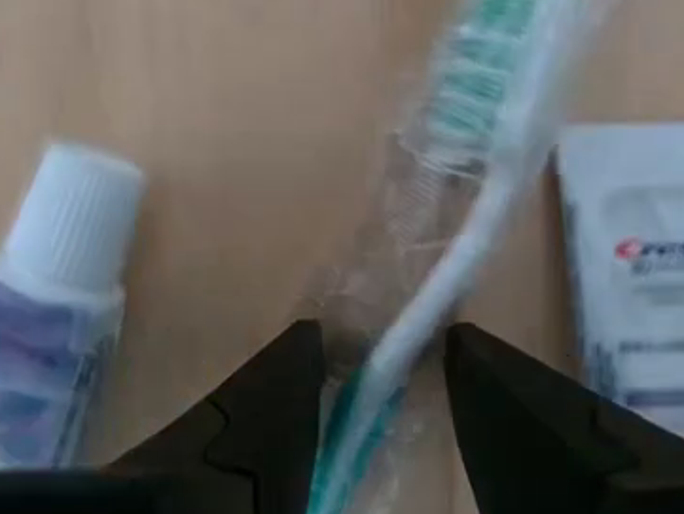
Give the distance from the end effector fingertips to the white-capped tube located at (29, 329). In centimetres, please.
5.8

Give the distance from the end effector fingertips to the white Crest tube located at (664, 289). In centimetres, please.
4.9

